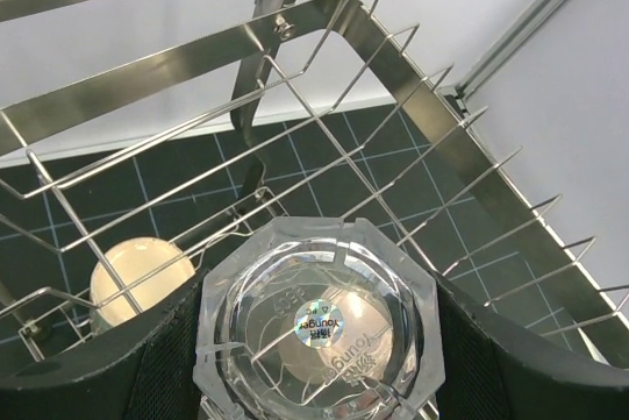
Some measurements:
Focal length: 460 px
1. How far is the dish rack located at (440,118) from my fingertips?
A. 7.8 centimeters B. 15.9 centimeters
B.
